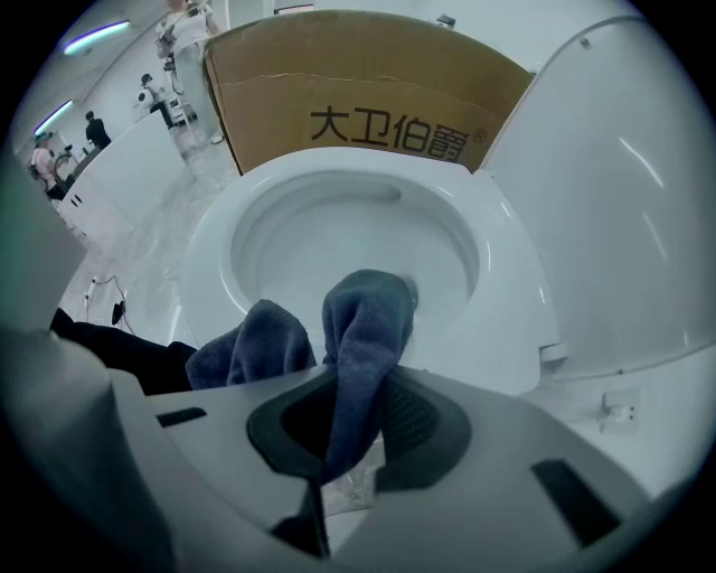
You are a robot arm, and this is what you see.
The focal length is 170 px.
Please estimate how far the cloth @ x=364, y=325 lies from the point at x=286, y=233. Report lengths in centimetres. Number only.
24.0

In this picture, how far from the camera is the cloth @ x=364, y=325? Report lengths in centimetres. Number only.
10.0

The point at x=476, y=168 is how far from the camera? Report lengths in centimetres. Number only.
32.2

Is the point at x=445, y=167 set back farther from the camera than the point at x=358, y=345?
Yep.

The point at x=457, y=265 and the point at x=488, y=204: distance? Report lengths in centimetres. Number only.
11.5

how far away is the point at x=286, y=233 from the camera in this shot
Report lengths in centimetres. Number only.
26.8

